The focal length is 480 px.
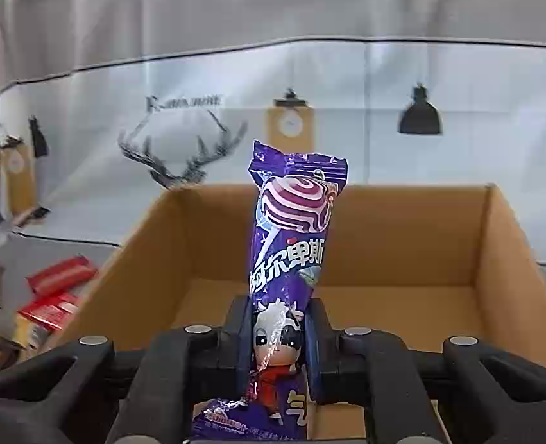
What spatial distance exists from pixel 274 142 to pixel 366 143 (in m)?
0.12

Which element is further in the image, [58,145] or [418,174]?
[58,145]

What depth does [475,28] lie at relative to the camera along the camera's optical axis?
0.54 metres

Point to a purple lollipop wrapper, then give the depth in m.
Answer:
[292, 240], 0.142 m

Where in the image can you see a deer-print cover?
(412, 124)

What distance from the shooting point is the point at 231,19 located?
23.56 inches

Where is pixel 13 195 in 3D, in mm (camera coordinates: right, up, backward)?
(-378, 35, -627)

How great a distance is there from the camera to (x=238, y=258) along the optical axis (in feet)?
1.43

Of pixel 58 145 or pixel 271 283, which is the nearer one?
pixel 271 283

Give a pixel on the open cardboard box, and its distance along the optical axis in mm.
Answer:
(507, 240), 317 mm

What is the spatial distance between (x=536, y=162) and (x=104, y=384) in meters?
0.59

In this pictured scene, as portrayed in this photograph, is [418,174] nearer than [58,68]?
Yes

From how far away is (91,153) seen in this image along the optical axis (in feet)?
2.20

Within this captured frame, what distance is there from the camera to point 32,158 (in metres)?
0.66

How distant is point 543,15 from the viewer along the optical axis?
1.677 feet

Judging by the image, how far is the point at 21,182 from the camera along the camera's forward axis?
0.64 m

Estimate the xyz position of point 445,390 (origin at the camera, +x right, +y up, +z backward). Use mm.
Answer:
(33, -33, -85)

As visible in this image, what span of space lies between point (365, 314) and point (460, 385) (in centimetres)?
32.4

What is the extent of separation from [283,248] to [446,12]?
52.8cm

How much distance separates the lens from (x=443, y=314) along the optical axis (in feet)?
1.25
